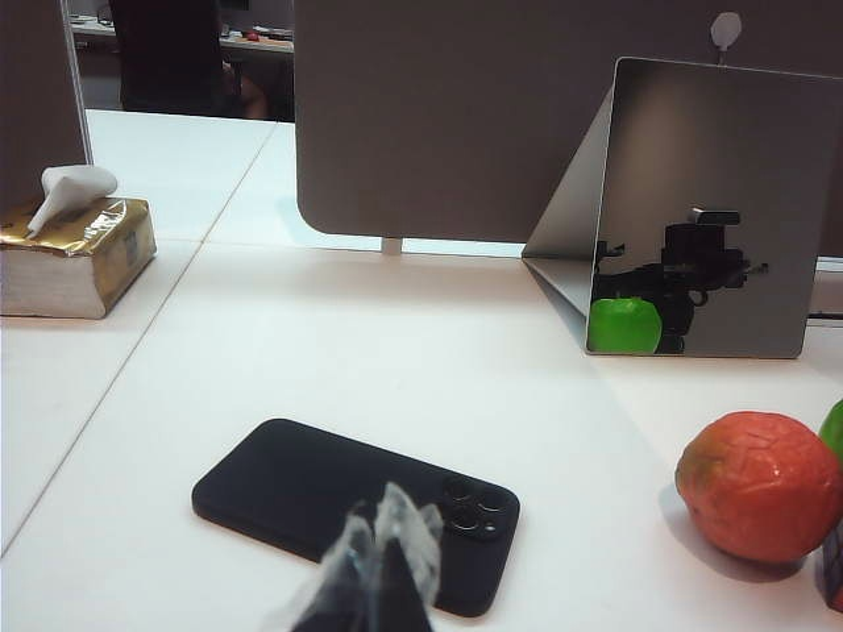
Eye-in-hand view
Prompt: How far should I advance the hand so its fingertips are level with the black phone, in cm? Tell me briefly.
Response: Still 16.4cm.

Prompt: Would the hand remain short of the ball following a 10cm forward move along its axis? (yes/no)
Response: yes

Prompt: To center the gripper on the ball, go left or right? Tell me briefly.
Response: Looks like right.

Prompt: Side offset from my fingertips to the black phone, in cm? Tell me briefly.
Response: Best guess: 5.9cm left.

